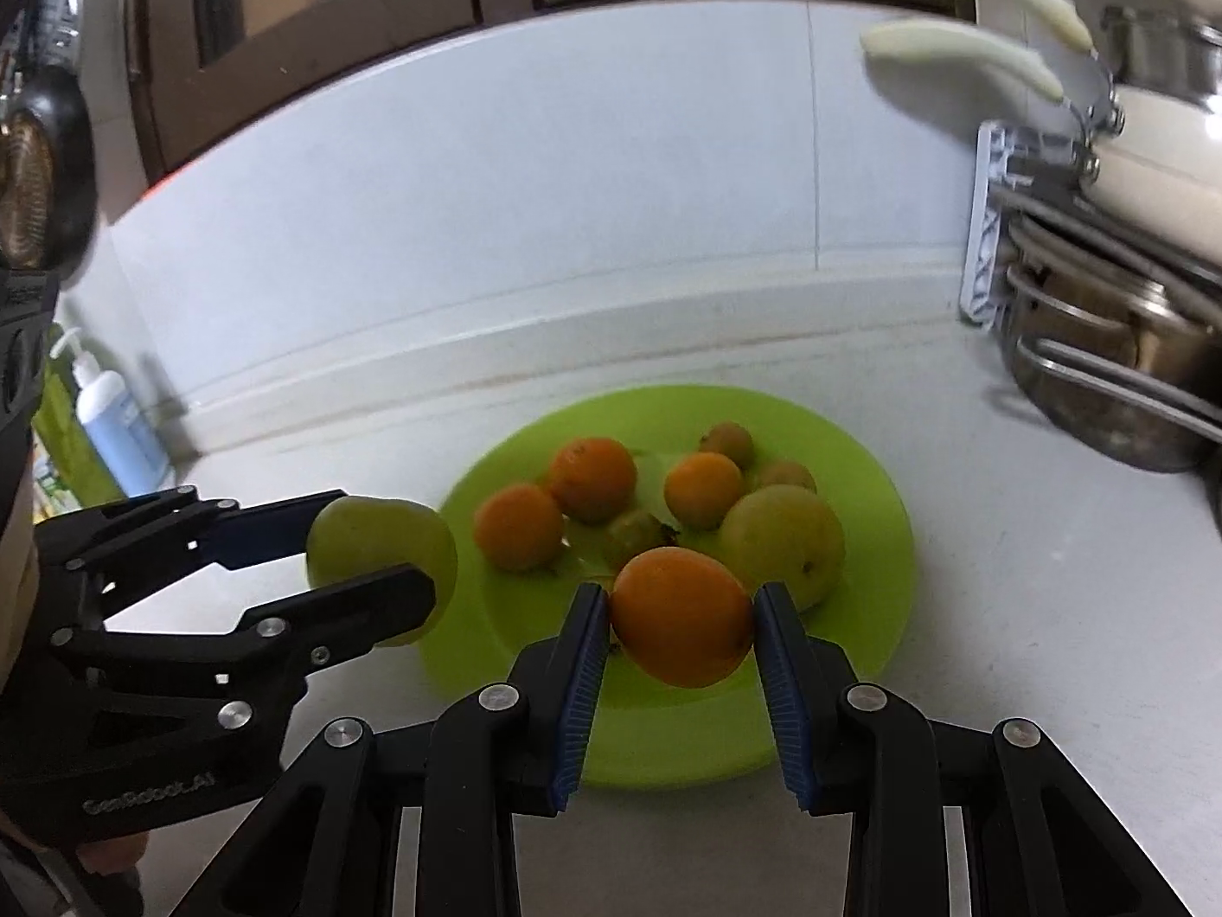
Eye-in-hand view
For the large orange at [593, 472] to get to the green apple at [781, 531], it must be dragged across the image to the right.
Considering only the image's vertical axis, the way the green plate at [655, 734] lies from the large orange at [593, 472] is down.
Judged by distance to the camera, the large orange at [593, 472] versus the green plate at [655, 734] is farther.
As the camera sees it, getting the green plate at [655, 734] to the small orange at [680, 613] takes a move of 0.8 cm right, 6.0 cm up and 5.1 cm back.
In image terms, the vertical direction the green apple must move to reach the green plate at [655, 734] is down.
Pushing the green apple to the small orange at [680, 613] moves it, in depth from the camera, closer
